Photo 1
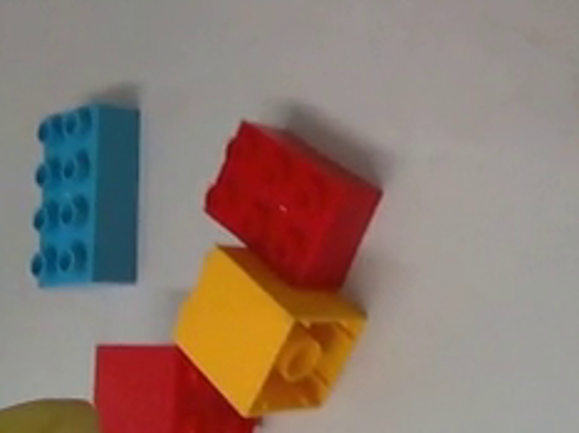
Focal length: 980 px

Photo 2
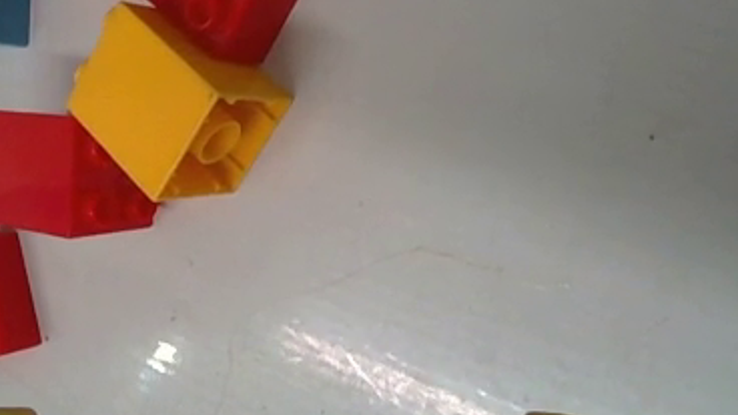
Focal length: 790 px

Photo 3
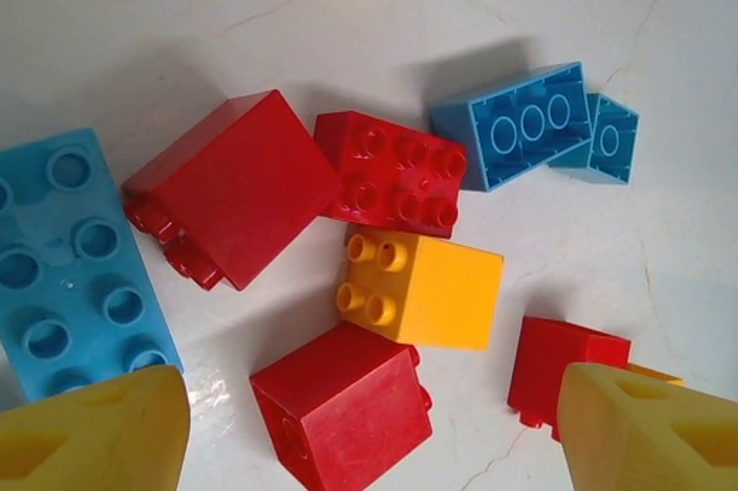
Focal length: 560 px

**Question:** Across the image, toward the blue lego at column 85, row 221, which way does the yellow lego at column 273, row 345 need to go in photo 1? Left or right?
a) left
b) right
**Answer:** a

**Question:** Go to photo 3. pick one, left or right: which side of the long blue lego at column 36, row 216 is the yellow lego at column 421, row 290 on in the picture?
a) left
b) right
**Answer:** b

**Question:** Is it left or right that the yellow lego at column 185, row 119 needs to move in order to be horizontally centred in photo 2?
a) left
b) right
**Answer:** b

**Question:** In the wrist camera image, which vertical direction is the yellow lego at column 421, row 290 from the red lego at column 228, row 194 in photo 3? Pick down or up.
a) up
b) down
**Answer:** b

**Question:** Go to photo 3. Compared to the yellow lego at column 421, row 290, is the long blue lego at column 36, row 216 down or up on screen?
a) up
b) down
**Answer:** a

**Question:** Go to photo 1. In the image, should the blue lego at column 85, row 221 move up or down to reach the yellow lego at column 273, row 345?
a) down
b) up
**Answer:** a

